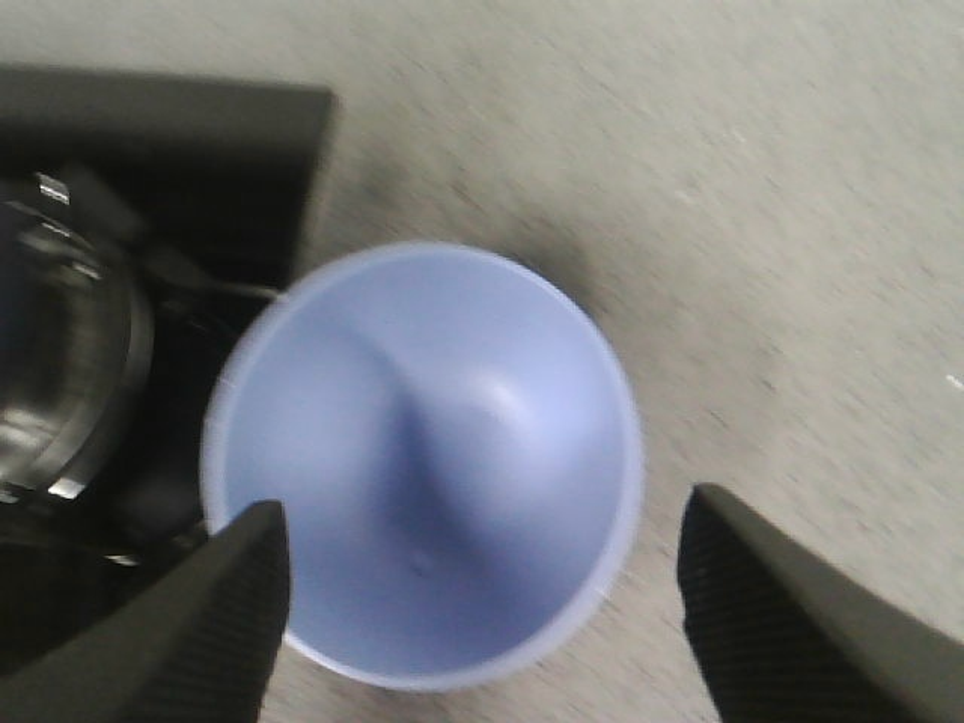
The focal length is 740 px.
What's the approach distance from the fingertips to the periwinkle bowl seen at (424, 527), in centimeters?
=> Around 15.8cm to go.
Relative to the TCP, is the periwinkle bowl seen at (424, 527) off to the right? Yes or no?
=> No
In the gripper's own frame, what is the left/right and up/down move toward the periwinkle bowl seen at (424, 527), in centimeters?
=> It's 2.4cm left and 10.5cm down.
